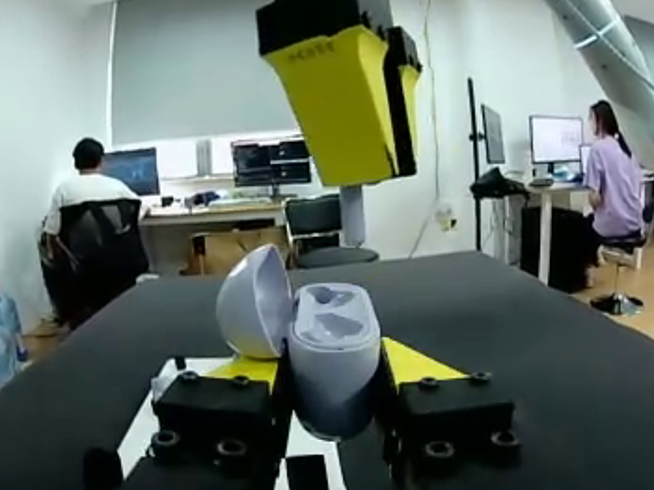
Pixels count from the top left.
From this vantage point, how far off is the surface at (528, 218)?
About 2.45 meters
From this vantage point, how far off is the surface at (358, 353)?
About 0.09 meters
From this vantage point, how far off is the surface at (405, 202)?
About 3.01 meters
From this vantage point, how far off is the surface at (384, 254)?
About 3.07 meters
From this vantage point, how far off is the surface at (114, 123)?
About 2.73 meters
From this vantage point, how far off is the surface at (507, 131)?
About 2.83 meters
